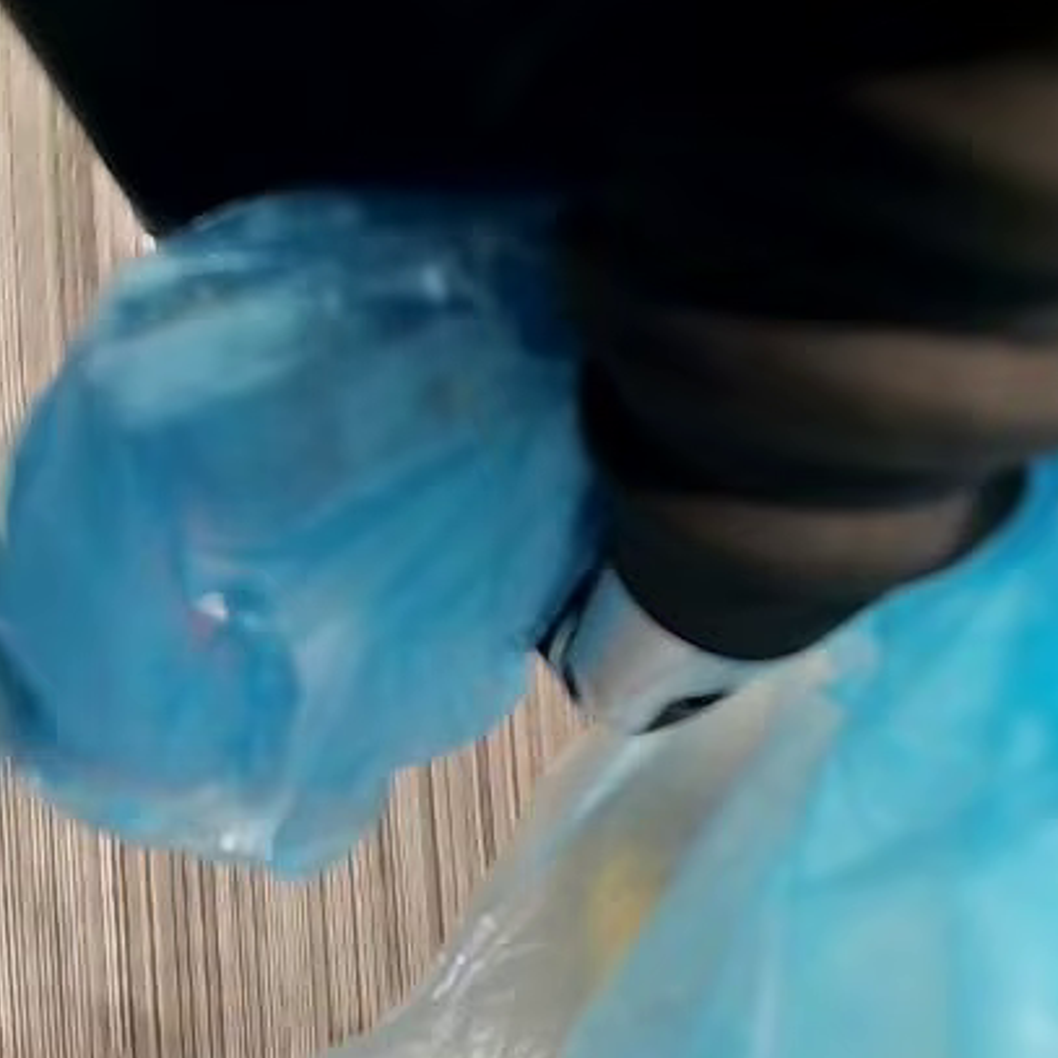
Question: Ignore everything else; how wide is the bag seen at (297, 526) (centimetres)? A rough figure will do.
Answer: 6 cm

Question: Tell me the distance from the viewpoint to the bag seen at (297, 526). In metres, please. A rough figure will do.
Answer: 0.07 m

